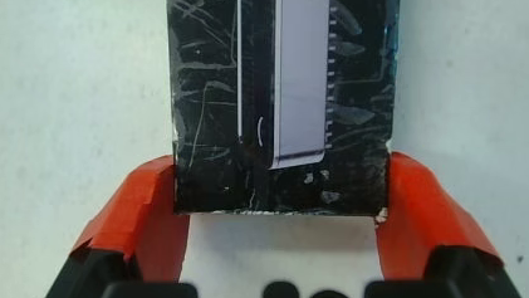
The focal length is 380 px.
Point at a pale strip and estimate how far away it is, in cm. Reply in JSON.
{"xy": [302, 34], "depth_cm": 9.6}
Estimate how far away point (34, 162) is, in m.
0.129
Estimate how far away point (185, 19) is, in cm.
9.7
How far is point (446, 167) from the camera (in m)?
0.125
